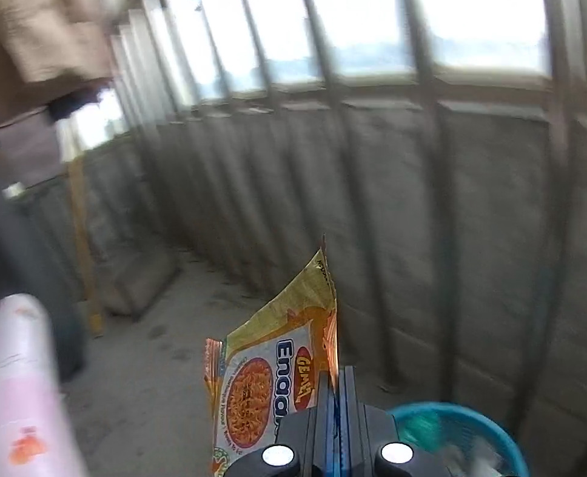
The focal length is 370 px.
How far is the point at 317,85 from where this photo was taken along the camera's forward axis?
0.527 metres

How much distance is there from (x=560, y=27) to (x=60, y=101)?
3.656ft

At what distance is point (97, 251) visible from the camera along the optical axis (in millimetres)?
1611

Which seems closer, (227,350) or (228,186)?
(227,350)

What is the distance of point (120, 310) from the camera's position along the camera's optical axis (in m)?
1.347

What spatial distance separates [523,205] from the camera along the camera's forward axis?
0.364 m

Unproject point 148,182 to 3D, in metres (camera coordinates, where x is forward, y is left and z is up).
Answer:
(1.633, 0.672, 0.271)

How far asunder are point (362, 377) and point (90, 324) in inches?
45.09

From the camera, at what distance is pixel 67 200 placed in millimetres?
1499

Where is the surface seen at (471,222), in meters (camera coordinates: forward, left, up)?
(0.436, -0.223, 0.025)

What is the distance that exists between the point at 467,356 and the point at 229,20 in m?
0.739

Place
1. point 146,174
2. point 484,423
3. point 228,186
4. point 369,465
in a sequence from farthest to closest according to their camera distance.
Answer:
point 146,174
point 228,186
point 484,423
point 369,465

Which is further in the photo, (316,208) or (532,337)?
(316,208)

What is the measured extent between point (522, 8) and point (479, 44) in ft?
0.213

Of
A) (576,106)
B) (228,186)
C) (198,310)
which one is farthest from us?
(198,310)

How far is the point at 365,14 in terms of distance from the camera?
1.272 feet

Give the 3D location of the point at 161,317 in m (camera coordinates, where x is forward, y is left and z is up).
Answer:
(1.261, 0.479, -0.268)

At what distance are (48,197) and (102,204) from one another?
27.3 cm

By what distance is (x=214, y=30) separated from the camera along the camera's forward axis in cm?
64.7

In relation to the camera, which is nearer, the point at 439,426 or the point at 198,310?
the point at 439,426

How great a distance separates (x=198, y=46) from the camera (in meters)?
0.742

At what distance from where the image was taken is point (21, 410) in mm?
300

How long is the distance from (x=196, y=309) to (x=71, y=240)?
0.821 metres
